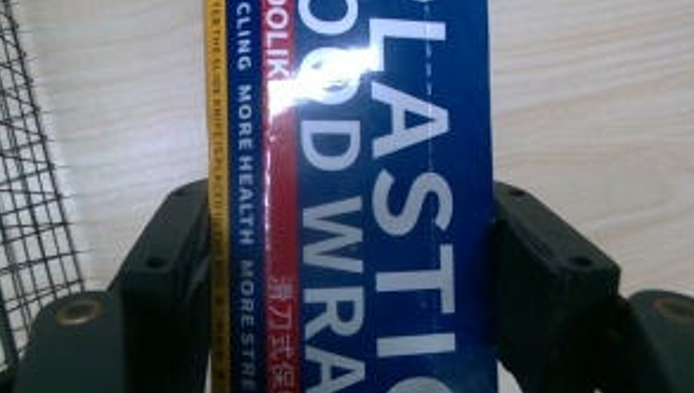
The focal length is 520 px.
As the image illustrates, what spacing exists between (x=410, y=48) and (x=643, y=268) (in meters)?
0.23

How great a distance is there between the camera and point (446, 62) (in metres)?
0.09

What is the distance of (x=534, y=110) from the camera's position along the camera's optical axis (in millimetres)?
255

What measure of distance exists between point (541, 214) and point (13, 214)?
0.726ft

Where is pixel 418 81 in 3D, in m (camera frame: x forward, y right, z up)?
(0.087, 0.012, 0.019)

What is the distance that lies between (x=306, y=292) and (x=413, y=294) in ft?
0.06

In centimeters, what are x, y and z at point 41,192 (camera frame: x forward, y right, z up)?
(21.8, -13.7, 0.2)

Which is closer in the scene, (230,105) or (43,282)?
(230,105)

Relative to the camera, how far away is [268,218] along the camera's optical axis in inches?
3.16

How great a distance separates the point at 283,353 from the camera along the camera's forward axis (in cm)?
8.0

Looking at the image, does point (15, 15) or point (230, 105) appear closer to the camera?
point (230, 105)

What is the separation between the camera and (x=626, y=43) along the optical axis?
0.862 ft

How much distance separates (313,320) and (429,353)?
20 mm

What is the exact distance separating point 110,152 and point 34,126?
0.118 ft

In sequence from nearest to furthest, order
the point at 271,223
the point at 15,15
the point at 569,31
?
1. the point at 271,223
2. the point at 15,15
3. the point at 569,31

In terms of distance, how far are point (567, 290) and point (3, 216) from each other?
232 millimetres

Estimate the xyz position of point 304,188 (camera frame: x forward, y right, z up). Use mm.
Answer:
(82, -7, 1)

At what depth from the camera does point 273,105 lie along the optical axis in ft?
0.27

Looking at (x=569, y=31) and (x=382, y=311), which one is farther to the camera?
(x=569, y=31)

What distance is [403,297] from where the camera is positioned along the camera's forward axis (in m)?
0.09

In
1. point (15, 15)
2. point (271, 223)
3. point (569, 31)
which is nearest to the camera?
point (271, 223)

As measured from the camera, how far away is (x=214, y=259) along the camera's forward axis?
8.1cm

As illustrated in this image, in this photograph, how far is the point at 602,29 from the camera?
0.26 metres
